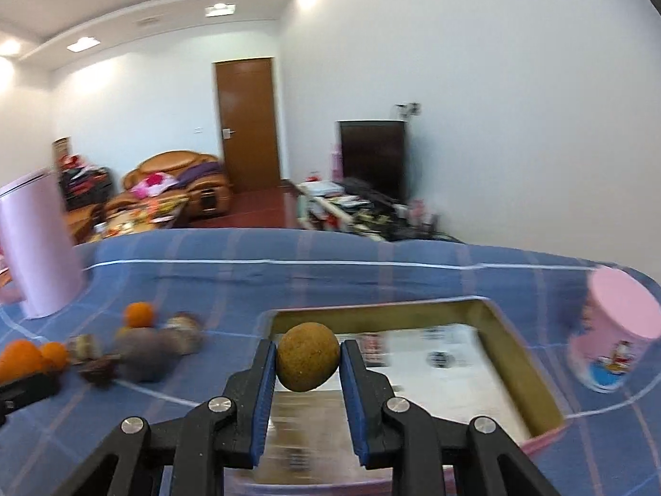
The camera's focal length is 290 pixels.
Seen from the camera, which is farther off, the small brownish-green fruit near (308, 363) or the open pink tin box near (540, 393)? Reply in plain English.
The open pink tin box is deeper.

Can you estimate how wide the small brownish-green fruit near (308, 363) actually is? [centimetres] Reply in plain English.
Around 2.5 centimetres across.

